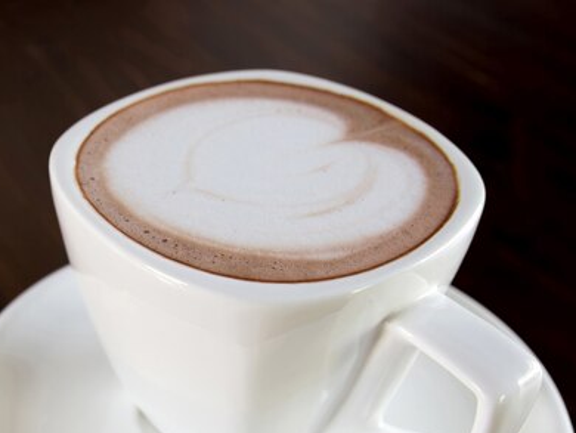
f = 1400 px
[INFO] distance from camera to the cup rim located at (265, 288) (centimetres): 27.8
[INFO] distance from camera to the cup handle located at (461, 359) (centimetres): 27.9
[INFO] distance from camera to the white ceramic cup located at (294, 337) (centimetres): 28.3
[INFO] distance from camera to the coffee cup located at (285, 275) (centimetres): 28.4
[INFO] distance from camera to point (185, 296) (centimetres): 28.2
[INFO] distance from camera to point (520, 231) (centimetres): 40.6
